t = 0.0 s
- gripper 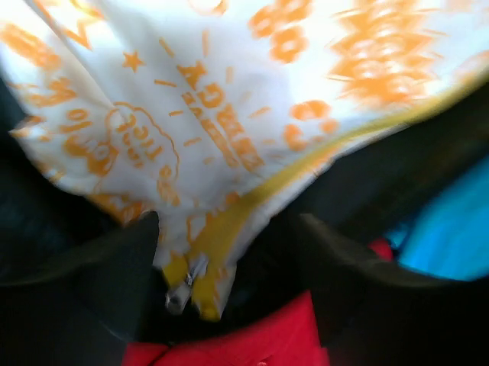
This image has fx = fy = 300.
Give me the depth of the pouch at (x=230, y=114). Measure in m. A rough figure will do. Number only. 0.15
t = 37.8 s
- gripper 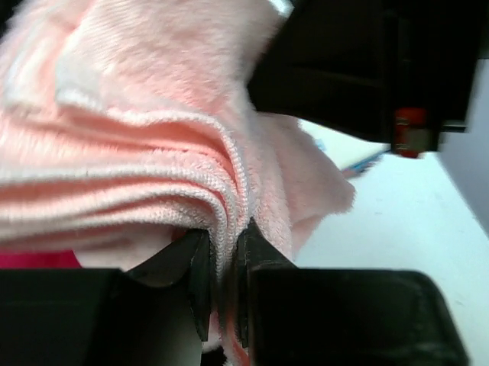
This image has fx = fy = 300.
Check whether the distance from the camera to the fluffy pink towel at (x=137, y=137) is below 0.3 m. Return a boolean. true
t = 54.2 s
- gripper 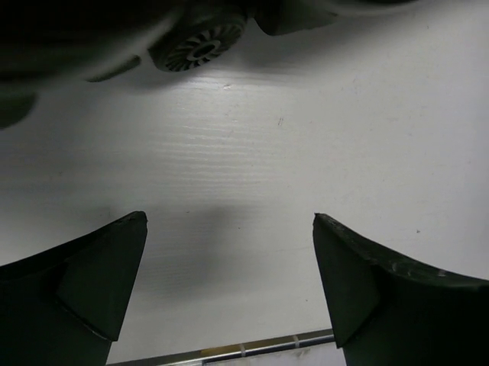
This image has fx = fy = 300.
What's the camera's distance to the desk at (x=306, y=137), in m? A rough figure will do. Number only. 0.24
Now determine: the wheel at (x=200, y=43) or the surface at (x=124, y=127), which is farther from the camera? surface at (x=124, y=127)
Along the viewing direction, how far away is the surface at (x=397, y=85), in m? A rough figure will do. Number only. 0.25
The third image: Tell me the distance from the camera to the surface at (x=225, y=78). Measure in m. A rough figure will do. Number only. 0.21
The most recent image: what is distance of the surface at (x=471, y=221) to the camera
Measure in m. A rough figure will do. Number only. 0.32
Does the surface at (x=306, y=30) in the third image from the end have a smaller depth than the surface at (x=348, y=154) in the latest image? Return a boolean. true
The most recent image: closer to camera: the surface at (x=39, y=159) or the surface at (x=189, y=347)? surface at (x=39, y=159)
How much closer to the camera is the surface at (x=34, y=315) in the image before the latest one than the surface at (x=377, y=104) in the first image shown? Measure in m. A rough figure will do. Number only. 0.13
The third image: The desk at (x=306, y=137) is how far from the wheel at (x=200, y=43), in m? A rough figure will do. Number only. 0.12
